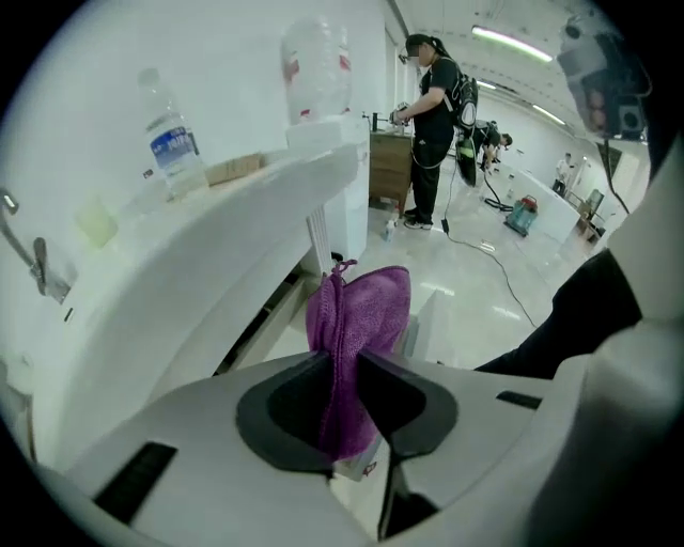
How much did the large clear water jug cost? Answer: Can't tell from the photo.
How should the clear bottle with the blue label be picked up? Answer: Grip it gently around the middle and keep it upright so it doesn't get crushed or spill.
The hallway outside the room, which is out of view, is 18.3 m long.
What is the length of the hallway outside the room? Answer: The hallway is 18.3 m long.
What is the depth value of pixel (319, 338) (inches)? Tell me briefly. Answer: Somewhere near 4.4 inches.
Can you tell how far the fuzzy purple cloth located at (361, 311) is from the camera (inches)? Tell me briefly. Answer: It's roughly 4.6 inches from the lens.
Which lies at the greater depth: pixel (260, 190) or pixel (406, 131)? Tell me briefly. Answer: The farther one is pixel (406, 131).
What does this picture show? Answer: A gripper holds a purple cloth beside a white counter in a bright room, with people working in the background.
